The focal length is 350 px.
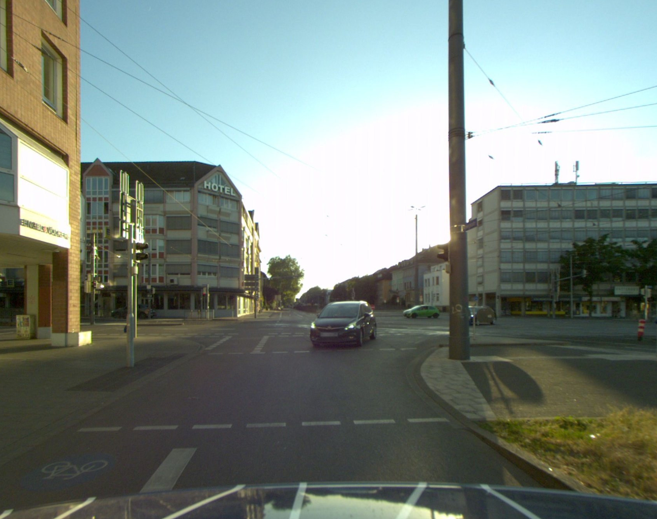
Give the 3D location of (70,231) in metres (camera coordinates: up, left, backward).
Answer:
(0.94, 8.87, -11.69)

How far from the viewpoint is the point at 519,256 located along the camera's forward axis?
55447 mm

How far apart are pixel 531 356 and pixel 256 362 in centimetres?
805

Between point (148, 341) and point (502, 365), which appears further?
point (148, 341)

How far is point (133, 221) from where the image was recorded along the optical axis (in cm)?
1570

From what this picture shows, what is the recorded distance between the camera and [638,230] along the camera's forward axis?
186ft

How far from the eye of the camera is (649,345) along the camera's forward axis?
45.4ft

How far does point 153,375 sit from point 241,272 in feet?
131

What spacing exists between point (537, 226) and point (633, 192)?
14550 mm

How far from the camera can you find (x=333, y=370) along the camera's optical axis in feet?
28.0

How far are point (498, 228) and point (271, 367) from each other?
2160 inches

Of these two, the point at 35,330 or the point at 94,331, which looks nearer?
the point at 35,330

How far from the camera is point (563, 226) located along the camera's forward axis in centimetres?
5636

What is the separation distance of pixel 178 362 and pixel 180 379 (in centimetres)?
238

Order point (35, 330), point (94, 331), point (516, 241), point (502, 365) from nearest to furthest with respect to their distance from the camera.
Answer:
point (502, 365), point (35, 330), point (94, 331), point (516, 241)

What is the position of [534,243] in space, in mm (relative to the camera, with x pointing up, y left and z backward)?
(1880, -30256, -55850)

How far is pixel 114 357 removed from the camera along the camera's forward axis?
33.4 ft

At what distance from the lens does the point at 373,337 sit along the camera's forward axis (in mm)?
14842

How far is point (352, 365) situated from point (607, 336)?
51.3ft

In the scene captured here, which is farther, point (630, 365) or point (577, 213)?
point (577, 213)

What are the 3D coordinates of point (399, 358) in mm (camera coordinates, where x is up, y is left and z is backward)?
(-2956, -2042, -10325)

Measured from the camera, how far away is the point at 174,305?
4953 centimetres

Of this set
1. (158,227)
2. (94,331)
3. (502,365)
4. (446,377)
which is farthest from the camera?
(158,227)
